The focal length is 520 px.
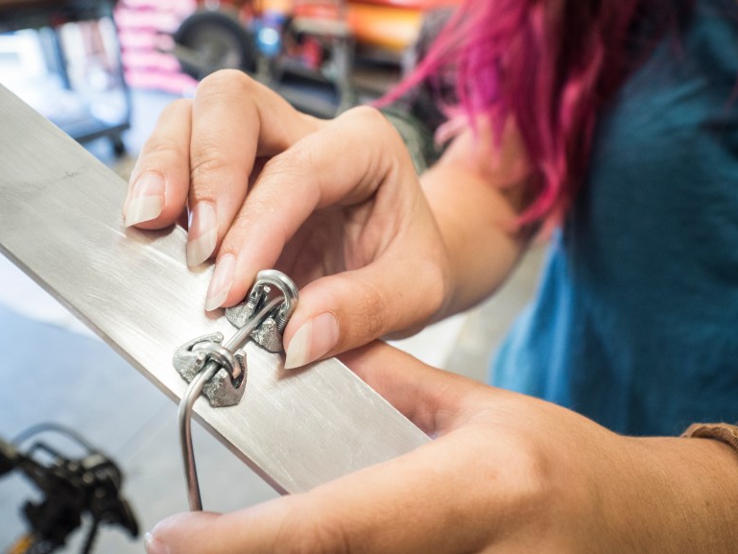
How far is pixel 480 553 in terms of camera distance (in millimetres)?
242

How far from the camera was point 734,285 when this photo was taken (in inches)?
21.5

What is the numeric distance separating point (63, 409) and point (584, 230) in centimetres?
120

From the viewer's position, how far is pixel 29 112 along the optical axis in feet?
1.02

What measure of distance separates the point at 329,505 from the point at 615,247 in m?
0.48

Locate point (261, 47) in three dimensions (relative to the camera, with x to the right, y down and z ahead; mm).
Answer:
(-493, -1046, 2360)

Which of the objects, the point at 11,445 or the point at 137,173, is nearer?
the point at 137,173

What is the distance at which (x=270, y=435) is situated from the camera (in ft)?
0.92

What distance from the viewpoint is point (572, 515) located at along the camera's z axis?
0.82 ft

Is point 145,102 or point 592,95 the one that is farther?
point 145,102

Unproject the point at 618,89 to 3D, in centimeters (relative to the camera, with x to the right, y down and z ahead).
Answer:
(28, -21, 60)

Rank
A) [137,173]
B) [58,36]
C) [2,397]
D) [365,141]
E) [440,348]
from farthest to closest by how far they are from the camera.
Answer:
[58,36] → [440,348] → [2,397] → [365,141] → [137,173]

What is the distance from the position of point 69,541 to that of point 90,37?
114 inches

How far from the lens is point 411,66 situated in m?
0.79

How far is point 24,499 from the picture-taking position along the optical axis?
1033mm

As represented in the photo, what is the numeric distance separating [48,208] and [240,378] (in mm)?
149

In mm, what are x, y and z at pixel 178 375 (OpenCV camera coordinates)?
(-104, 54, 278)

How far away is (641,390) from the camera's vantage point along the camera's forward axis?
588 mm

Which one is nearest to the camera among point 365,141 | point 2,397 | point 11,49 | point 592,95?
point 365,141

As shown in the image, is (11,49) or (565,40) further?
(11,49)

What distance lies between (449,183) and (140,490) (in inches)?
37.2

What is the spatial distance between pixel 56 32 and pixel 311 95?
1136 mm

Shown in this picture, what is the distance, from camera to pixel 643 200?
555mm
